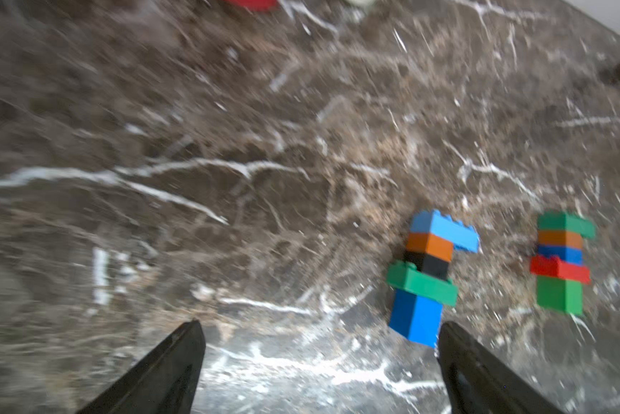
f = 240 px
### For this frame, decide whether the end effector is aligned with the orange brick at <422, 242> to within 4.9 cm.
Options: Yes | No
No

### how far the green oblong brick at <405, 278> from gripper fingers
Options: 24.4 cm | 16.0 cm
16.0 cm

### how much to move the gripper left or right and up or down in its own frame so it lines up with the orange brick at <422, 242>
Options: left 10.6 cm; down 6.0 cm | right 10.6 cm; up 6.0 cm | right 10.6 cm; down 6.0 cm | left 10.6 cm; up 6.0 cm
right 10.6 cm; down 6.0 cm

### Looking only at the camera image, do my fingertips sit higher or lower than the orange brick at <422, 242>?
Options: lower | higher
lower

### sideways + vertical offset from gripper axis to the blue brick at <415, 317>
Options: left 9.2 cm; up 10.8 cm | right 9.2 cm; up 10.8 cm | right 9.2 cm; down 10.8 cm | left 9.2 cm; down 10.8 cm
right 9.2 cm; down 10.8 cm

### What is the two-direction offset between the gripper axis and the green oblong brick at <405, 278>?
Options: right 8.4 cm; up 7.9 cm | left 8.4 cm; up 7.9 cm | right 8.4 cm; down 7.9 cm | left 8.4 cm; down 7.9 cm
right 8.4 cm; down 7.9 cm

